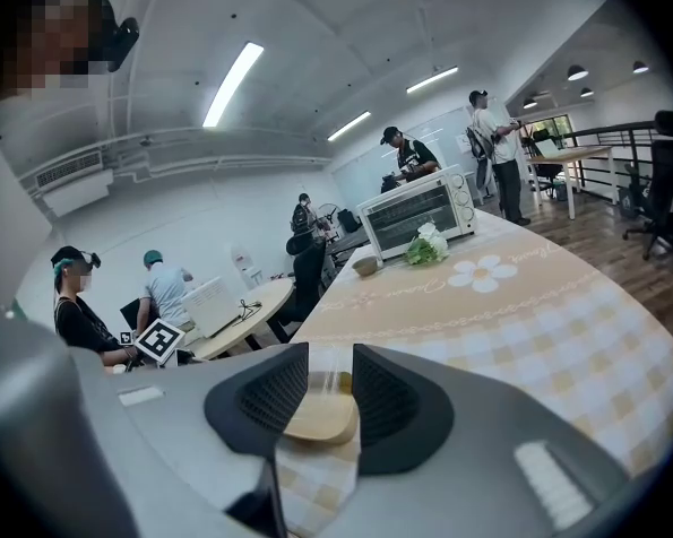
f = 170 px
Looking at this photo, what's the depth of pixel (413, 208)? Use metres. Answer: about 0.590 metres
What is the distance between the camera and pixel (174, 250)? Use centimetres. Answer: about 198.8 centimetres
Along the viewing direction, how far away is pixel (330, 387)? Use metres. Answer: about 0.265 metres
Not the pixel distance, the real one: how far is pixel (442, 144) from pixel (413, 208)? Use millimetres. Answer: about 4447 millimetres
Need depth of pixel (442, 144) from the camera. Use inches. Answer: about 125.3 inches
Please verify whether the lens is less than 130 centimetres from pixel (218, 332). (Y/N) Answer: Y
